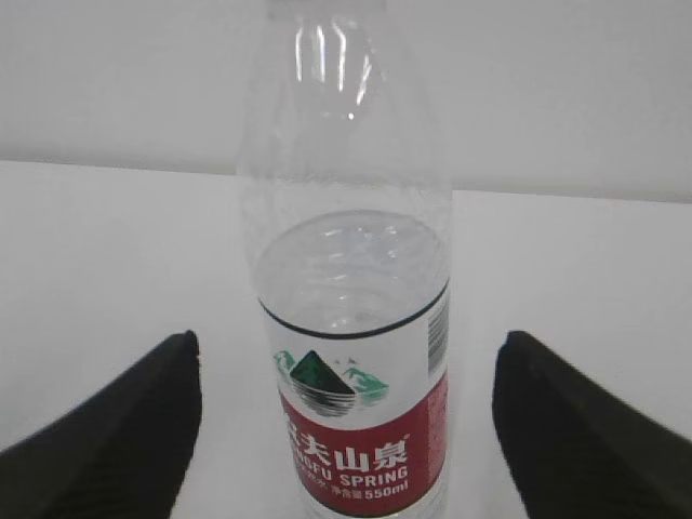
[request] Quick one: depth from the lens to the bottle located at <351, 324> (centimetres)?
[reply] 14.4 centimetres
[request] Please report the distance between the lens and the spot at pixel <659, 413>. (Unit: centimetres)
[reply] 25.7 centimetres
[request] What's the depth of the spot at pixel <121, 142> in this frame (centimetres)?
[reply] 52.6 centimetres
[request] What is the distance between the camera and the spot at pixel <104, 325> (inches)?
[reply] 13.5 inches
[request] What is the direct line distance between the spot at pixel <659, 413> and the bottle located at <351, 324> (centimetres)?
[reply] 19.5 centimetres
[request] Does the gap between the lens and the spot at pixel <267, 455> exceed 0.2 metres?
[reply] Yes
